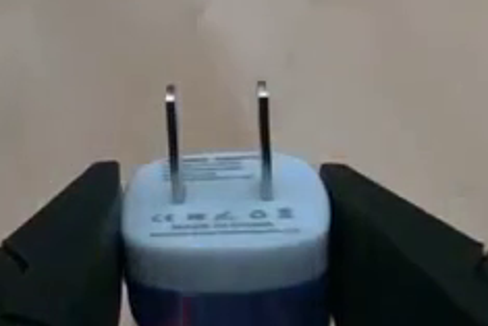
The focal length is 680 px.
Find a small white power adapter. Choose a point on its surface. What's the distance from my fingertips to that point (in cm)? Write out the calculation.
Where the fingertips would meet: pixel (218, 192), depth ≈ 10.9 cm
Small white power adapter: pixel (225, 210), depth ≈ 8.8 cm
Forward = object depth − fingertip depth = 8.8 − 10.9 = -2.1 cm
Right of the fingertips ≈ -0.1 cm
Down from the fingertips ≈ -0.1 cm
Straight-line distance = √(forward² + right² + down²) = √((-2.1)² + (-0.1)² + (-0.1)²) = 2.1 cm
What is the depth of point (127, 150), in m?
0.238
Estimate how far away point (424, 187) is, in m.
0.211
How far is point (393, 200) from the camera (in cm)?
9.0
